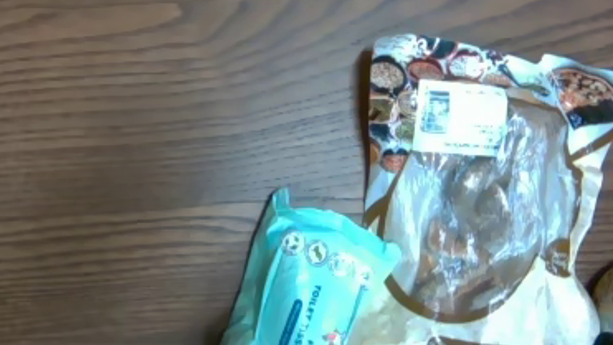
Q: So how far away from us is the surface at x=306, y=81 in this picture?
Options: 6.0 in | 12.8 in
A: 12.8 in
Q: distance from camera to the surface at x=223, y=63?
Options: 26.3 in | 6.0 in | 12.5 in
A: 12.5 in
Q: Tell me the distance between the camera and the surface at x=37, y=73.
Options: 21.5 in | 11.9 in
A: 11.9 in
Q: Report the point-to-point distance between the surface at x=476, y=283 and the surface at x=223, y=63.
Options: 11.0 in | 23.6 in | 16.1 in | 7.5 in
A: 7.5 in
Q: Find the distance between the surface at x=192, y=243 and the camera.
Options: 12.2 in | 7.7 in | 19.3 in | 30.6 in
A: 12.2 in
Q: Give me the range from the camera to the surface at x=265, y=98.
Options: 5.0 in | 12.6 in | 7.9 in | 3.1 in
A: 12.6 in
